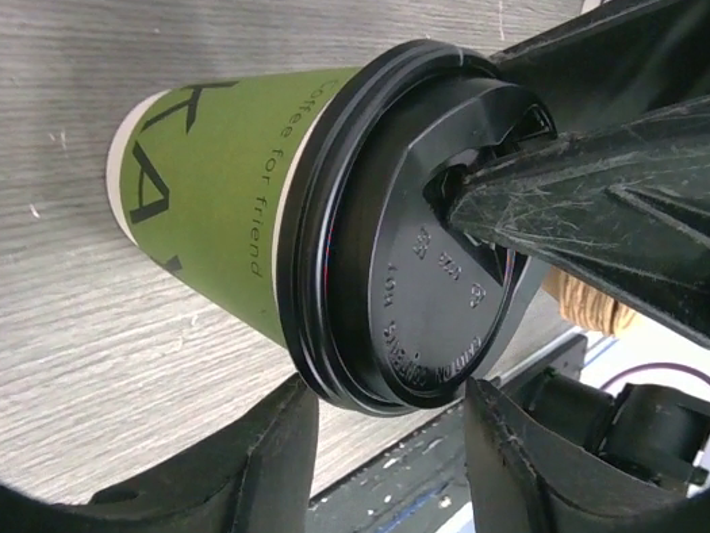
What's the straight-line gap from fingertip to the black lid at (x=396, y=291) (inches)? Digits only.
1.5
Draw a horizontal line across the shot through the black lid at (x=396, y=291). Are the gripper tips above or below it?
below
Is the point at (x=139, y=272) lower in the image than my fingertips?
no
